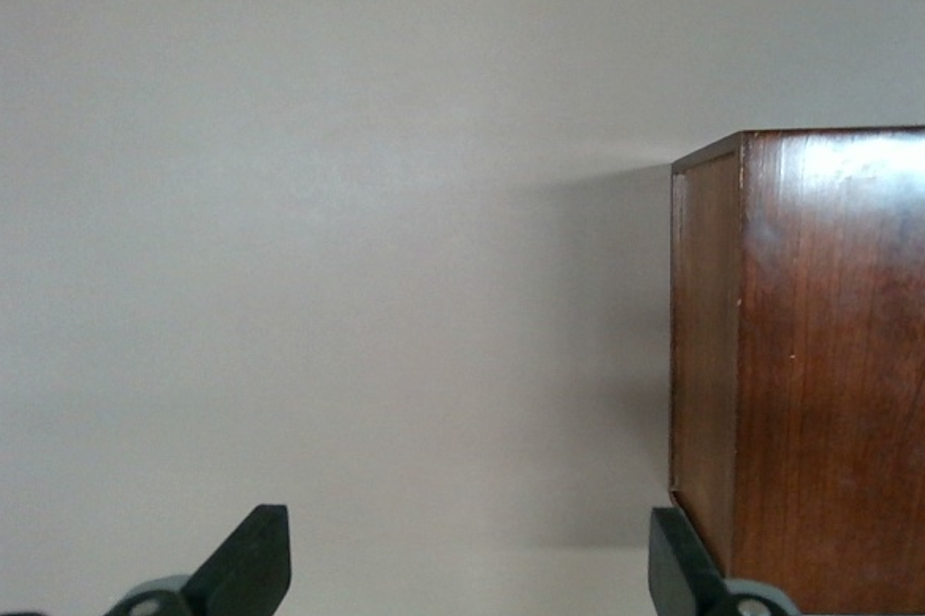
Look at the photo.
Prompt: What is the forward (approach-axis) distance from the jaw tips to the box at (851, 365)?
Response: 25.2 cm

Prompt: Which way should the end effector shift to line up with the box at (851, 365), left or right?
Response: right

